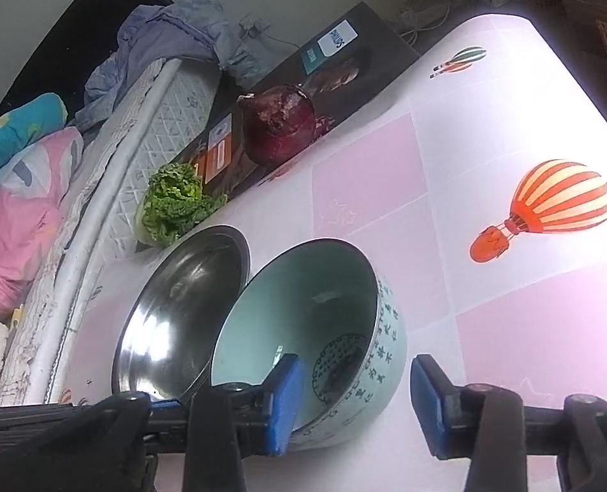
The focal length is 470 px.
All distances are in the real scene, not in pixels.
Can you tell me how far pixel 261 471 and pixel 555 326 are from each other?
0.194 meters

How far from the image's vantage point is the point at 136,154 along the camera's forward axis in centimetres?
111.4

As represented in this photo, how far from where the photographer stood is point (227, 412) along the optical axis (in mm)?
86

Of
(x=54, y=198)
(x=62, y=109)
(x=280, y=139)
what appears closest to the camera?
(x=280, y=139)

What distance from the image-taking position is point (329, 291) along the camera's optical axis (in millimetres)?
277

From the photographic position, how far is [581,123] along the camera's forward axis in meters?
0.287

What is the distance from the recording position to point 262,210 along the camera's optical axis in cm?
44.6

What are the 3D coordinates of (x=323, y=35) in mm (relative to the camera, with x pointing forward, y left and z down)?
(778, -29, -368)

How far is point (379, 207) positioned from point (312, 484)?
0.196m

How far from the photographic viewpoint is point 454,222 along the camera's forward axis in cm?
28.1

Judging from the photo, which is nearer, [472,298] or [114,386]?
[472,298]

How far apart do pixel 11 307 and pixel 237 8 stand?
4.434ft

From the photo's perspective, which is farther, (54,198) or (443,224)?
(54,198)

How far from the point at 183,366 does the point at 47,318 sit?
18.77 inches

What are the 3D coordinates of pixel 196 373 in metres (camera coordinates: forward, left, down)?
(0.381, 0.091, 0.105)

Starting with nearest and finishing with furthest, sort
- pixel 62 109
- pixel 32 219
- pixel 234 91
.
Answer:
pixel 32 219
pixel 62 109
pixel 234 91

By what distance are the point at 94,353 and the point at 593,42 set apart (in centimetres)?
107.1

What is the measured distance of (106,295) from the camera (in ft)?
2.135

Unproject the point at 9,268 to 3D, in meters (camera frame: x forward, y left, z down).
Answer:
(0.865, 0.621, 0.045)

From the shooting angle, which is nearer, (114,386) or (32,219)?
(114,386)

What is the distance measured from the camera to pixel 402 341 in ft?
0.789

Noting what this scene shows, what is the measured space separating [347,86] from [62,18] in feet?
5.278

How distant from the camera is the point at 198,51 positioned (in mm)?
1416
